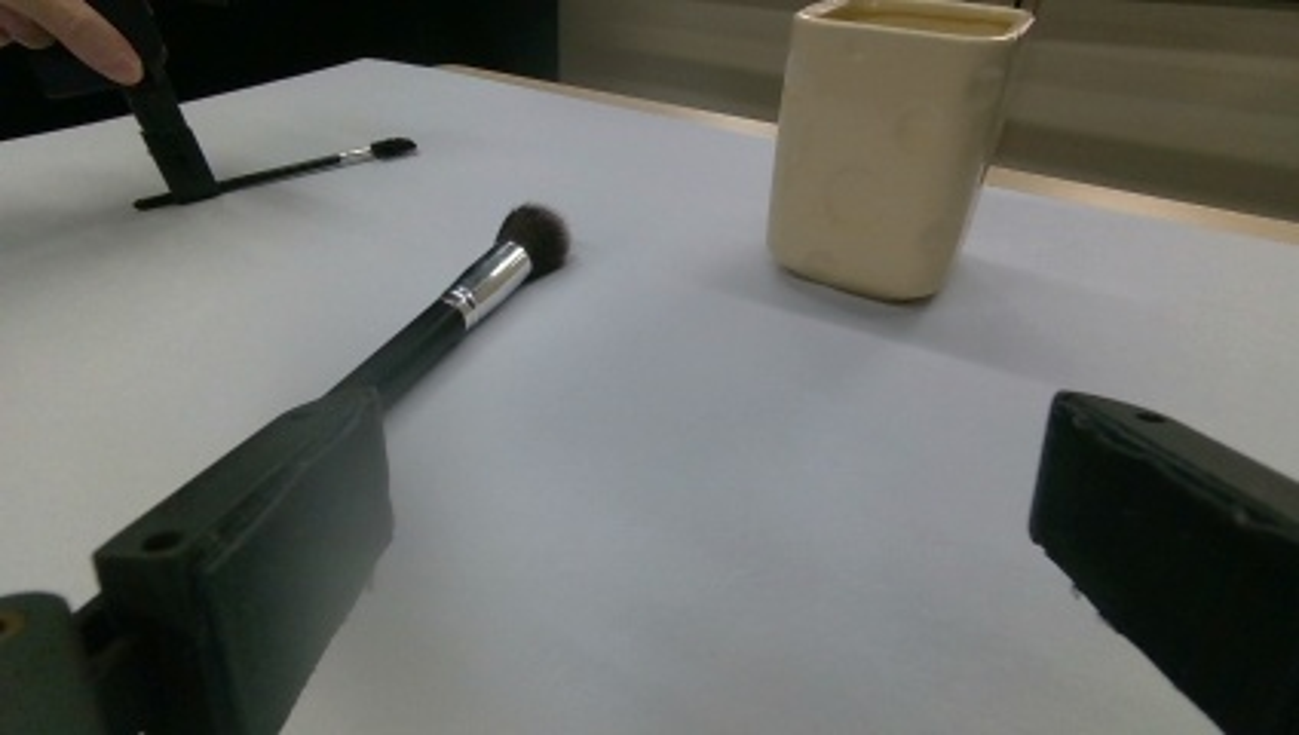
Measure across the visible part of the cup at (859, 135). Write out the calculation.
Physical span ≈ 8.0 cm
Edge pixels: (781, 120), (985, 161)
Span in pixels = √((985 - 781)² + (161 - 120)²) = 208 px
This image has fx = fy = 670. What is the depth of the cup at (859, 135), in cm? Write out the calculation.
Depth = focal length × physical span / span in pixels = 670 × 8.0 / 208 = 25.8 cm
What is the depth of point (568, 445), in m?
0.221
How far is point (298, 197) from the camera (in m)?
0.386
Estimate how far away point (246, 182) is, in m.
0.400
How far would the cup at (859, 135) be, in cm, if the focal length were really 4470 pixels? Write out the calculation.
Depth = focal length × physical span / span in pixels = 4470 × 8.0 / 208 = 171.9 cm
